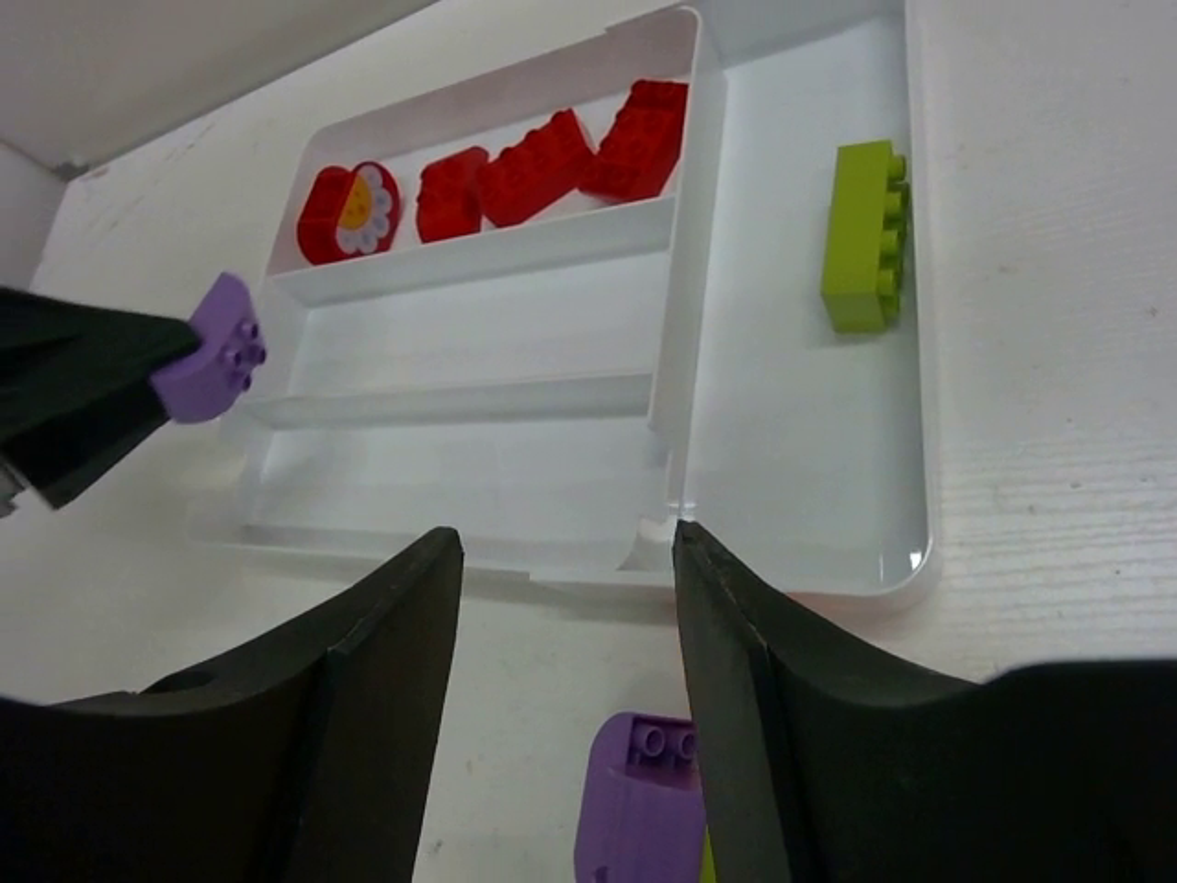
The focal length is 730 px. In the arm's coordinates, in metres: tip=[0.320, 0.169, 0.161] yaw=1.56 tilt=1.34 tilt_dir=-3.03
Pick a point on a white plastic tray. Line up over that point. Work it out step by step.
White plastic tray: pixel (497, 385)
Where the gripper would land: (759, 645)
Error right in the image ≈ -0.091 m
Error up in the image ≈ 0.112 m
Image right, in the arm's axes = (cos(yaw), sin(yaw)) = (cos(1.56), sin(1.56)) = (0.011, 1.000)
Image up, in the arm's axes = (-sin(yaw), cos(yaw)) = (-1.000, 0.011)
Move = error right * image right + error up * image up = -0.091 * (0.011, 1.000) + 0.112 * (-1.000, 0.011) = (-0.113, -0.090) m
Target = tip + move = (0.320, 0.169) + (-0.113, -0.090) = (0.207, 0.079) m
Length of the move = sqrt((-0.113)^2 + (-0.090)^2) = 0.144 m
Already lined up (within 0.02 m)? 0.144 >= 0.02, so no
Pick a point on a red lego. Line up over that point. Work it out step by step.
Red lego: pixel (534, 173)
Where the gripper would land: (759, 645)
Error right in the image ≈ -0.079 m
Error up in the image ≈ 0.233 m
Image right, in the arm's axes = (cos(yaw), sin(yaw)) = (cos(1.56), sin(1.56)) = (0.011, 1.000)
Image up, in the arm's axes = (-sin(yaw), cos(yaw)) = (-1.000, 0.011)
Move = error right * image right + error up * image up = -0.079 * (0.011, 1.000) + 0.233 * (-1.000, 0.011) = (-0.234, -0.076) m
Target = tip + move = (0.320, 0.169) + (-0.234, -0.076) = (0.086, 0.093) m
Length of the move = sqrt((-0.234)^2 + (-0.076)^2) = 0.246 m
Already lined up (within 0.02 m)? 0.246 >= 0.02, so no
